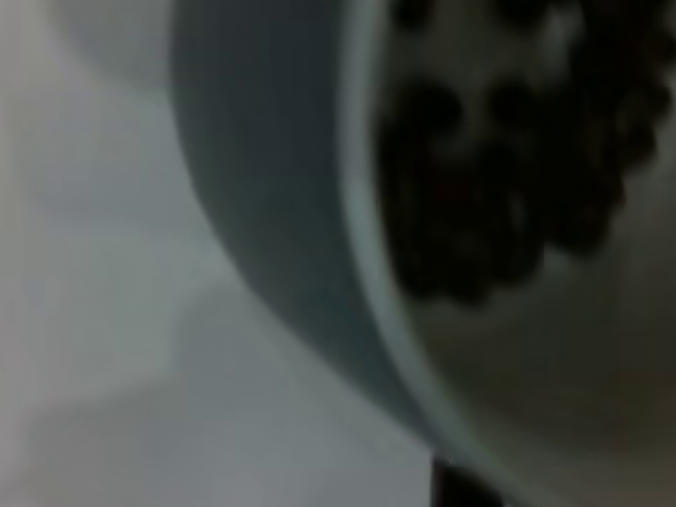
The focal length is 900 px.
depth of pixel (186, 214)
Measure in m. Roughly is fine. 0.15
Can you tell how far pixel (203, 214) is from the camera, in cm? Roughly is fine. 16
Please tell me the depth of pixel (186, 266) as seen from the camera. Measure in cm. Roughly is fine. 16
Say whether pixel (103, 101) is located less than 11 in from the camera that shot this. Yes.
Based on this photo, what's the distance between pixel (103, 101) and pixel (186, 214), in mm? 23
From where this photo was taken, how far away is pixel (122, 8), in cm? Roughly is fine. 14
